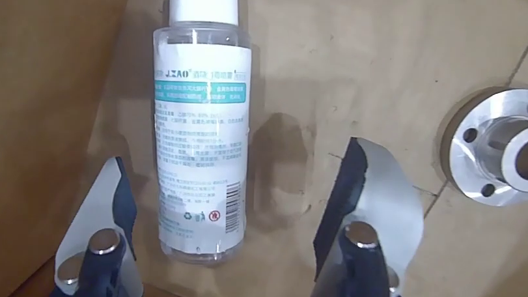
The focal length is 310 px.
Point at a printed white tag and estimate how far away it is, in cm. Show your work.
Location: (202, 84)
Opposite edges: (196, 253), (203, 45)
Size in pixels = sqrt((203 - 196)^2 + (253 - 45)^2) = 208 px
Physical size: about 8.1 cm
Depth = focal length * physical size / size in pixels = 310 * 8.1 / 208 = 12.1 cm
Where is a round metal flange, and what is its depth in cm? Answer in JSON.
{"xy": [505, 146], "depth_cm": 12.5}
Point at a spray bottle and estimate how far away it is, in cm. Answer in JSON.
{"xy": [202, 53], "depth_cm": 11.2}
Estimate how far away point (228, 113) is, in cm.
12.0
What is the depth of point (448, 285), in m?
0.162
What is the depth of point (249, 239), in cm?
16.9
